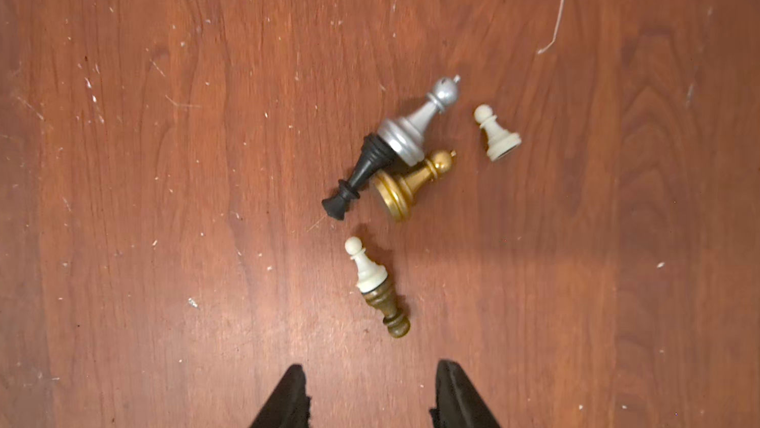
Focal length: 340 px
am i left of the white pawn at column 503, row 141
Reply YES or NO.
YES.

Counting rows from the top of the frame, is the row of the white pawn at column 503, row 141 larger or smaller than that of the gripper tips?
Smaller.

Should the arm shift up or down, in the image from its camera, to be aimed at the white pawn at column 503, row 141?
Up.

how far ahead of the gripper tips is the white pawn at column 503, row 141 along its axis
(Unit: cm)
Approx. 8.4cm.

